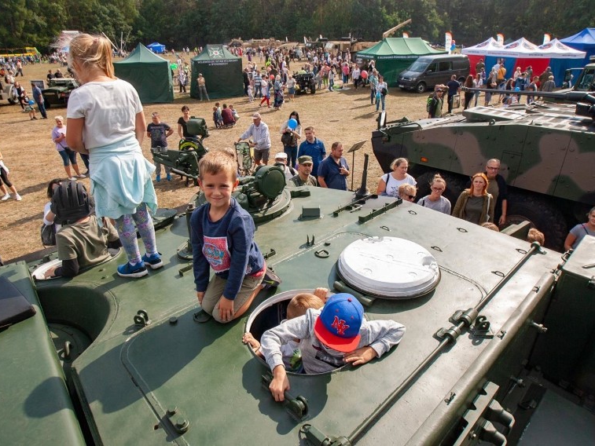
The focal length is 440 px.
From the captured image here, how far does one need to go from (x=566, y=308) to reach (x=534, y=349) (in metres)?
0.47

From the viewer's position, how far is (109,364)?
2.41 metres

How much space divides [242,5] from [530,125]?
7233 cm

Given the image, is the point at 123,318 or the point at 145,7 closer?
the point at 123,318

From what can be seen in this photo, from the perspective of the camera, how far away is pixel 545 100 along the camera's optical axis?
39.2ft

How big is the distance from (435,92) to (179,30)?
6846 centimetres

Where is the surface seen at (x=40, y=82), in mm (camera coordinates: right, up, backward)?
(-12639, 6902, -21918)

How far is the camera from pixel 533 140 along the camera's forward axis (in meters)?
6.89

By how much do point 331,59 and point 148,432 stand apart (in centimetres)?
3715

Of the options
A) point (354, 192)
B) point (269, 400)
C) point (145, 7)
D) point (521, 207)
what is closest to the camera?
point (269, 400)

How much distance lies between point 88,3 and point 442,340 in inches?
3036

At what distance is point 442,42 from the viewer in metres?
66.4

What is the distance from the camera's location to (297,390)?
2199mm

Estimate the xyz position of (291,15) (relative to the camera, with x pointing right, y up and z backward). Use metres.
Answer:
(-0.83, 32.09, -68.45)

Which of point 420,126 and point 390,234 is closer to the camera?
point 390,234

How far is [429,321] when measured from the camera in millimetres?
2693

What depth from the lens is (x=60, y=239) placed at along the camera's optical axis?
3.24m

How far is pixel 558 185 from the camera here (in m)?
6.84

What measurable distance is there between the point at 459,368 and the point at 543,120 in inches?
253

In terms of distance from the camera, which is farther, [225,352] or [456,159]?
[456,159]

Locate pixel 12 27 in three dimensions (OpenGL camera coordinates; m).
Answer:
(-37.01, 25.45, -57.84)

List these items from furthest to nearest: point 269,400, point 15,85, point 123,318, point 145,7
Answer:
point 145,7 → point 15,85 → point 123,318 → point 269,400

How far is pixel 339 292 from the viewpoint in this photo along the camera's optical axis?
2.92 metres
